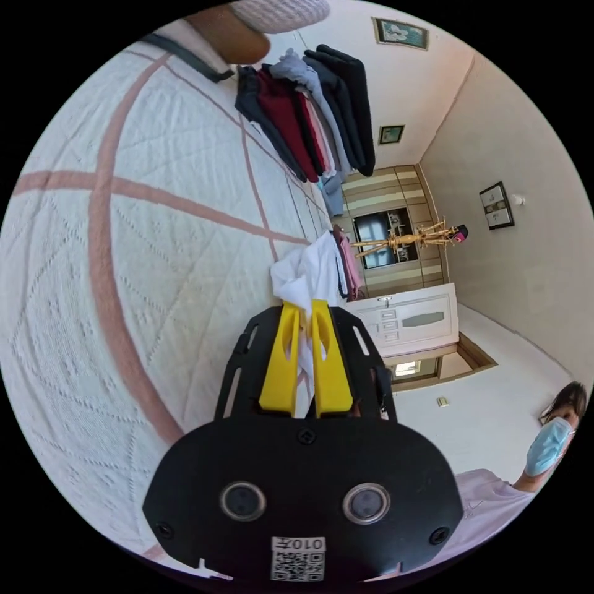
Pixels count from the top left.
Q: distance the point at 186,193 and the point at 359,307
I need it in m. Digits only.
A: 2.43
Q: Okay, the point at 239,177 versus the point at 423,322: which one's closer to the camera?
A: point at 239,177
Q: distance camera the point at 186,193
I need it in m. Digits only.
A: 0.09
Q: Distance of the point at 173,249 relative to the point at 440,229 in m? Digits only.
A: 2.21
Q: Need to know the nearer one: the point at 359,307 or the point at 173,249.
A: point at 173,249
